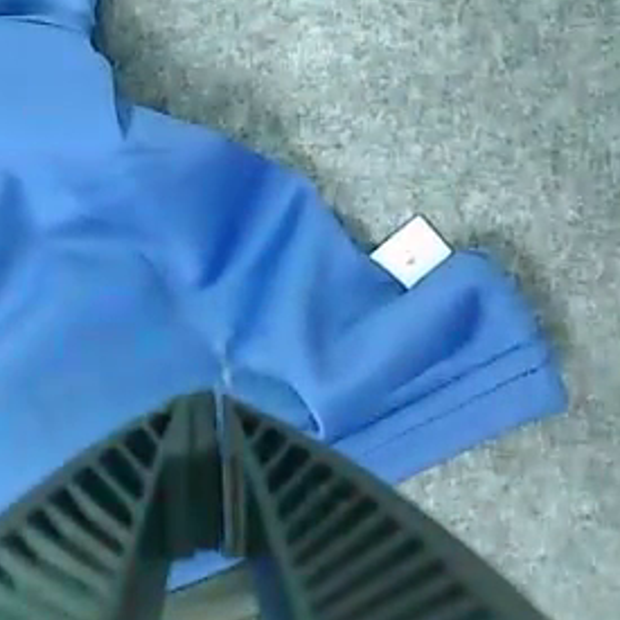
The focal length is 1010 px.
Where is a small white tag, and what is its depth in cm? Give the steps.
Position in the image: (411, 251)
Endpoints: (390, 271), (436, 232)
Size in the image = sqrt((436 - 390)^2 + (271 - 232)^2) = 60 px
Real size ≈ 1.5 cm
Distance = focal length * real size / size in the image = 1010 * 1.5 / 60 = 25.2 cm
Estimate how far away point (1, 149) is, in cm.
23.0
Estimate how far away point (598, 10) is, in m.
0.253
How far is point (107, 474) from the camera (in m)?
0.115
